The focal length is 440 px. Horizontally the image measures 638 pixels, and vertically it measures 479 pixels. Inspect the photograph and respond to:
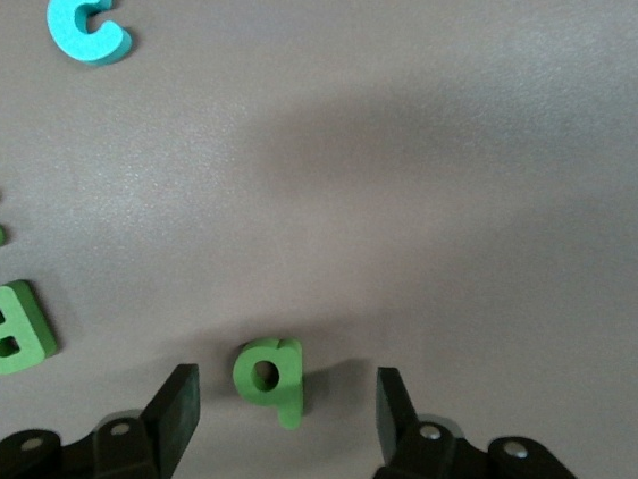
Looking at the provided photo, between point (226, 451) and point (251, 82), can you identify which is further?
point (226, 451)

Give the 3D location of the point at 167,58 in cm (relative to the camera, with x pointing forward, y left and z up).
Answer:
(14.7, 5.2, 6.2)

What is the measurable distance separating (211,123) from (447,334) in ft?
0.38

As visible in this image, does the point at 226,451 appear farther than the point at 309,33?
Yes

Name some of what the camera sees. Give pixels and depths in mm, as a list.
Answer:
- green letter [268, 376]: 168 mm

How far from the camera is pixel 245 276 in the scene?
16.1 centimetres

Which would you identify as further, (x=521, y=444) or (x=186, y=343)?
(x=186, y=343)

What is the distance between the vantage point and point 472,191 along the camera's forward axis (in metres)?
0.16

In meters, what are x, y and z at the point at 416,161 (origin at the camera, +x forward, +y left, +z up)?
(0.154, -0.034, 0.027)

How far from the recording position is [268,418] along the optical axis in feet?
0.56

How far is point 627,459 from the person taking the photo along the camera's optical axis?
174mm

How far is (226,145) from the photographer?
152 mm

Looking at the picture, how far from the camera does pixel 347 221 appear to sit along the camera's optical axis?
0.16 m

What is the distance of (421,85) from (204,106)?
75 mm

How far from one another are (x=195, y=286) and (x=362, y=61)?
3.90 inches

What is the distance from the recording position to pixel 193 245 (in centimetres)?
15.9

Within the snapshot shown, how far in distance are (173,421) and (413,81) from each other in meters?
0.13

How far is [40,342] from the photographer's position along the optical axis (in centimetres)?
15.8
